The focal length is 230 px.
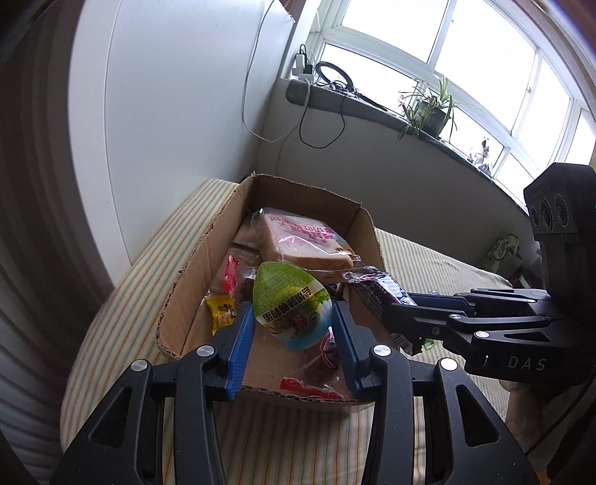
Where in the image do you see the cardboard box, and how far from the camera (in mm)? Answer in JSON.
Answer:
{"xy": [186, 269], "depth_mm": 157}

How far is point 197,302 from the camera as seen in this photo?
18.8 cm

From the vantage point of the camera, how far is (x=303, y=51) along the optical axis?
1.979ft

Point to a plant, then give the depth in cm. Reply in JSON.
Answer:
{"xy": [428, 108], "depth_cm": 54.6}

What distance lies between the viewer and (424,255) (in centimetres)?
39.2

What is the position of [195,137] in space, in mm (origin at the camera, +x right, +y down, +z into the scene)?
(-142, -159, 281)

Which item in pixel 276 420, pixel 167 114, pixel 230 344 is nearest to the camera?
pixel 230 344

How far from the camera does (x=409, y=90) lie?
3.470ft

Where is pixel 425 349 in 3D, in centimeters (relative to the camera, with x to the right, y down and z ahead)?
(16.5, 12.6, 23.4)

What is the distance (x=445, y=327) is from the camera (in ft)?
0.316

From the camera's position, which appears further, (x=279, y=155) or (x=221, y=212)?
(x=279, y=155)

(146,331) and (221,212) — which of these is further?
(221,212)

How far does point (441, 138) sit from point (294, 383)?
0.833 m

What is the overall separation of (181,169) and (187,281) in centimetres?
19.7

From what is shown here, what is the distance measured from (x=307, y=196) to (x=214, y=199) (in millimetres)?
148

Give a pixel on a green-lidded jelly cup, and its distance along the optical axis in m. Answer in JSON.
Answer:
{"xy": [292, 304], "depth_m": 0.115}

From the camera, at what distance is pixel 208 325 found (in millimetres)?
186

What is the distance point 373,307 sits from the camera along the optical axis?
144 mm

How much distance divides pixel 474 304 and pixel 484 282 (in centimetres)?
42.7

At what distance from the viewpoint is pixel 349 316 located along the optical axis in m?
0.101
